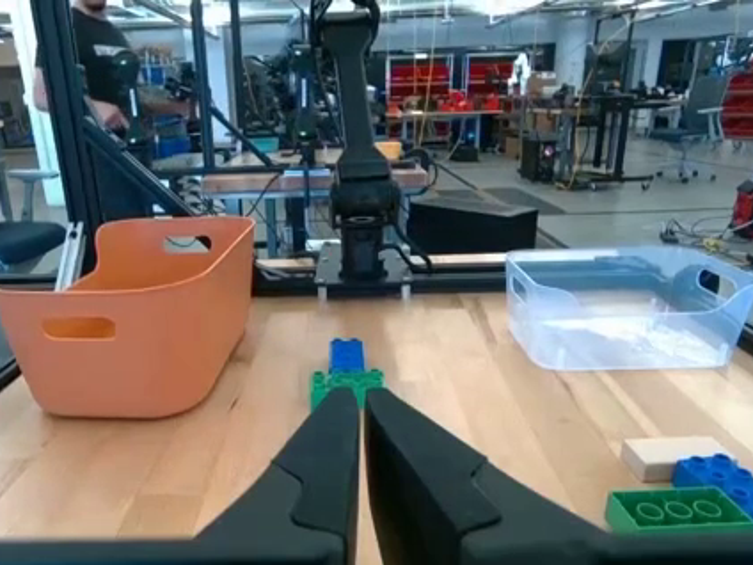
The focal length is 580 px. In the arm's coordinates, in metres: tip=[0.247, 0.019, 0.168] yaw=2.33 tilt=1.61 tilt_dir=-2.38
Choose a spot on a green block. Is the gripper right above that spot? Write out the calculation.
Green block: at (698, 509)
Where the gripper would land: below the image
Gap right in the image ≈ 0.195 m
Gap up in the image ≈ 0.164 m
Image right, in the arm's axes = (cos(yaw), sin(yaw)) = (cos(2.33), sin(2.33)) = (-0.688, 0.725)
Image up, in the arm's axes = (-sin(yaw), cos(yaw)) = (-0.725, -0.688)
Move = gap right × image right + gap up × image up = 0.195 × (-0.688, 0.725) + 0.164 × (-0.725, -0.688) = (-0.253, 0.029) m
New position = tip + move = (0.247, 0.019) + (-0.253, 0.029) = (-0.006, 0.048) m
Distance to move = √((-0.253)² + 0.029²) = 0.255 m
Lined up (within 0.02 m)? 0.255 ≥ 0.02, so no
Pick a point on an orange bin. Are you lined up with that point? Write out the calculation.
Orange bin: at (123, 340)
Where the gripper would land: below the image
Gap right in the image ≈ -0.162 m
Gap up in the image ≈ 0.319 m
Image right, in the arm's axes = (cos(yaw), sin(yaw)) = (cos(2.33), sin(2.33)) = (-0.688, 0.725)
Image up, in the arm's axes = (-sin(yaw), cos(yaw)) = (-0.725, -0.688)
Move = gap right × image right + gap up × image up = -0.162 × (-0.688, 0.725) + 0.319 × (-0.725, -0.688) = (-0.120, -0.337) m
New position = tip + move = (0.247, 0.019) + (-0.120, -0.337) = (0.127, -0.318) m
Distance to move = √((-0.120)² + (-0.337)²) = 0.358 m
Lined up (within 0.02 m)? 0.358 ≥ 0.02, so no
